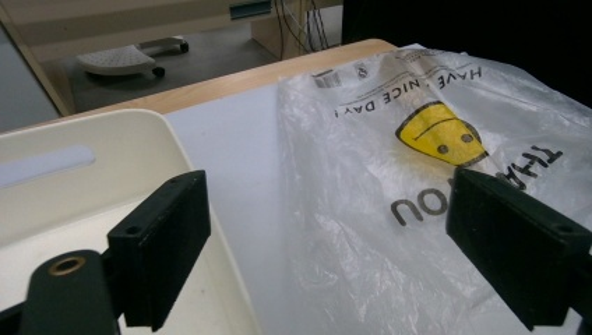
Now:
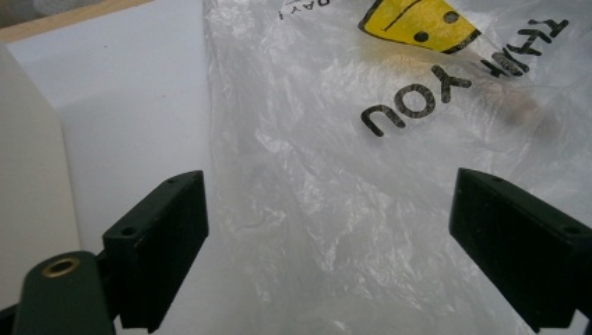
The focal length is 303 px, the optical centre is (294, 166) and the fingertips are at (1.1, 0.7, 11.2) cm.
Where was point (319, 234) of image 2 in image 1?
[355, 294]
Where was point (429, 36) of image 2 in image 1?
[448, 150]
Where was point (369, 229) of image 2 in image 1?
[390, 297]
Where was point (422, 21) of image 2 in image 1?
[444, 137]
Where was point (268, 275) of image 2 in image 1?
[328, 316]
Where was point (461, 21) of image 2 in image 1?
[474, 142]
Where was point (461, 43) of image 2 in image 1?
[472, 161]
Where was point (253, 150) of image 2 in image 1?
[314, 227]
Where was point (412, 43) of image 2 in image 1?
[434, 155]
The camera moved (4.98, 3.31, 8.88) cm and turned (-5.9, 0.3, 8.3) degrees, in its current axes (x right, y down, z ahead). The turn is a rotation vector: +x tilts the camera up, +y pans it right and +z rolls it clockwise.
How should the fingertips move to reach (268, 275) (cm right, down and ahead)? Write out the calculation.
Match in image 1: (328, 316)
Lens distortion: small
With the camera's turn undone = (328, 316) rotated by (5.9, -0.3, -8.3) degrees = (343, 273)
Disparity in x = 343 - 268 = 75 px
Pixels from centre = 343 - 294 = 49 px
Depth = (focal length × move right - pixels from centre × move ahead) / disparity = (303 × 4.98 - 49 × 8.88) / 75 = (1508.94 - 435.12) / 75 = 1073.82 / 75 = 14.3 cm
Right of the camera = (x - centre x) × depth / focal length = (268 - 294) × 14.3 / 303 = -1.2 cm
Down from the camera = (y - centre y) × depth / focal length = (275 - 166) × 14.3 / 303 = 5.1 cm
Offset = (right, down, depth) - fingertips = (-1.2, 5.1, 14.3) - (1.1, 0.7, 11.2) = (-2.3, 4.4, 3.1) cm
Between the fingers? no
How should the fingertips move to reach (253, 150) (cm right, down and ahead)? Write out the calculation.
Match in image 1: (314, 227)
Lens distortion: small
With the camera's turn undone = (314, 227) rotated by (5.9, -0.3, -8.3) degrees = (318, 192)
Disparity in x = 318 - 253 = 65 px
Pixels from centre = 318 - 294 = 24 px
Depth = (focal length × move right - pixels from centre × move ahead) / disparity = (303 × 4.98 - 24 × 8.88) / 65 = (1508.94 - 213.12) / 65 = 1295.82 / 65 = 19.9 cm
Right of the camera = (x - centre x) × depth / focal length = (253 - 294) × 19.9 / 303 = -2.7 cm
Down from the camera = (y - centre y) × depth / focal length = (150 - 166) × 19.9 / 303 = -1.1 cm
Offset = (right, down, depth) - fingertips = (-2.7, -1.1, 19.9) - (1.1, 0.7, 11.2) = (-3.8, -1.8, 8.7) cm
Between the fingers? no
